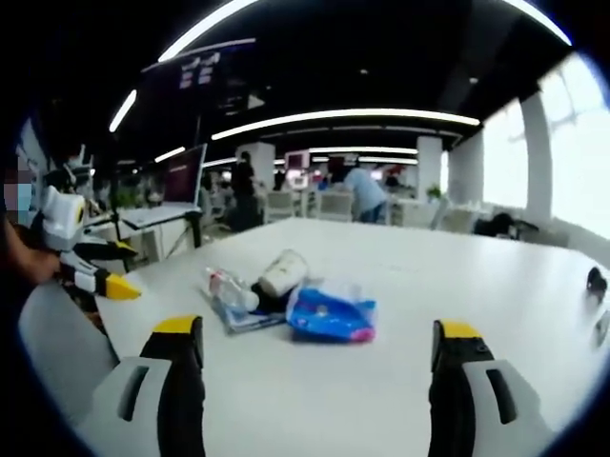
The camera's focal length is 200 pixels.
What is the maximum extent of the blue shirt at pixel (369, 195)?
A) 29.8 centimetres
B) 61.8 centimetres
B
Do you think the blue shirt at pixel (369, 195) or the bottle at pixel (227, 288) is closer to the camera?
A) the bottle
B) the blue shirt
A
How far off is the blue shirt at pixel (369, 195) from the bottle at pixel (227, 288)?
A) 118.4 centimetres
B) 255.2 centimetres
B
